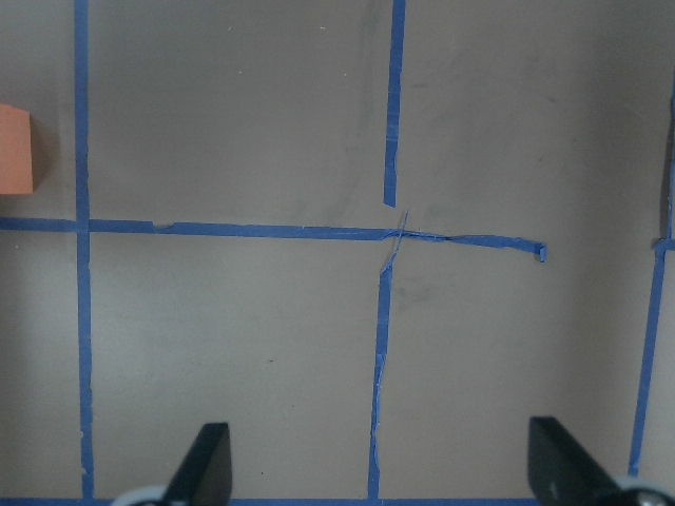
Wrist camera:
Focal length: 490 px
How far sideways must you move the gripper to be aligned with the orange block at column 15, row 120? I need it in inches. Left by 10.0 inches
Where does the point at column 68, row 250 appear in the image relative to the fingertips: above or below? Above
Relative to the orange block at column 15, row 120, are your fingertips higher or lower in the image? Lower
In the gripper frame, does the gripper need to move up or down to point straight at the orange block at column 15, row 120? Up
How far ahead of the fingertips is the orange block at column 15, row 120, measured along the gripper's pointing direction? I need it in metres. About 0.213 metres
